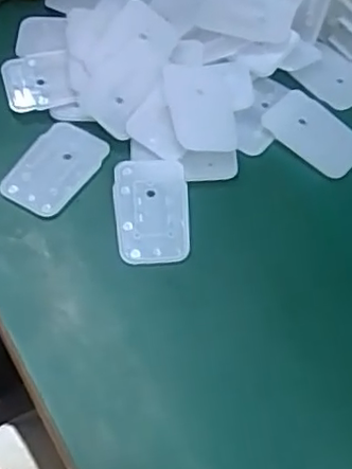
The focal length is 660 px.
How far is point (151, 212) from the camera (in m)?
0.402
